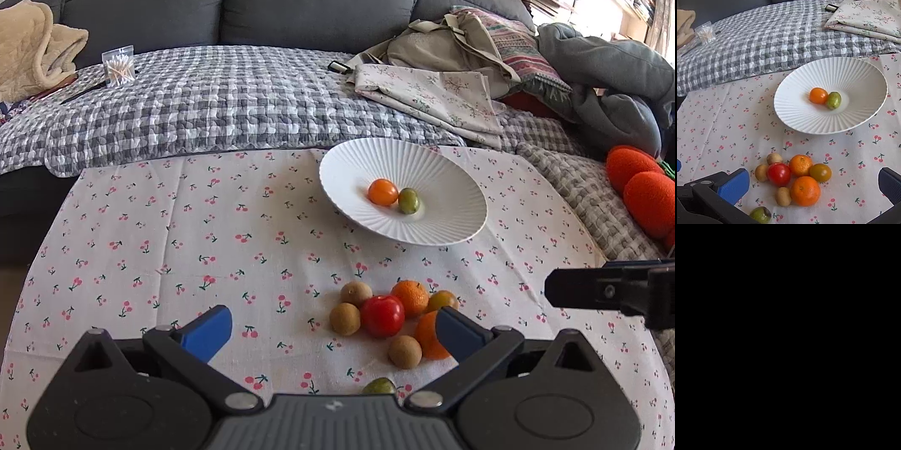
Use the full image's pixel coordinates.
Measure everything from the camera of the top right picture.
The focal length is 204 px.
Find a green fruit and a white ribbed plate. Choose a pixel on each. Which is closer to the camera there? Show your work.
Green fruit: at (760, 215), depth ≈ 26.5 cm
White ribbed plate: at (855, 74), depth ≈ 41.7 cm
Depths: 26.5 < 41.7
Closer: green fruit
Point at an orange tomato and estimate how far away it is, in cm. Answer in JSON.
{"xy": [818, 95], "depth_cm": 39.5}
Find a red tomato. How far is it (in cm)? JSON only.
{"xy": [778, 173], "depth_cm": 29.7}
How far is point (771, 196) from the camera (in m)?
0.302
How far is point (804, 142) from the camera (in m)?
0.362
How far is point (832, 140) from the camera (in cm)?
35.4
